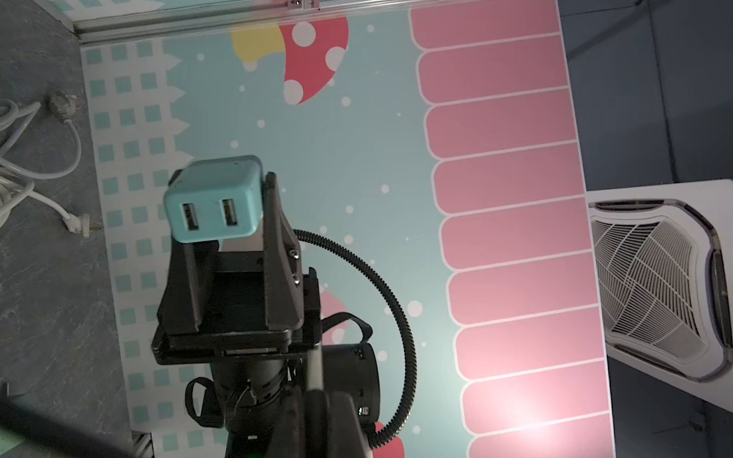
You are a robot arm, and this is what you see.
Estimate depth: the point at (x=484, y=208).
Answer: 74.9 cm
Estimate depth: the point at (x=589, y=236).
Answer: 78.4 cm
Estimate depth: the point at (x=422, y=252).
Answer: 72.9 cm
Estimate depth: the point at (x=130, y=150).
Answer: 63.3 cm
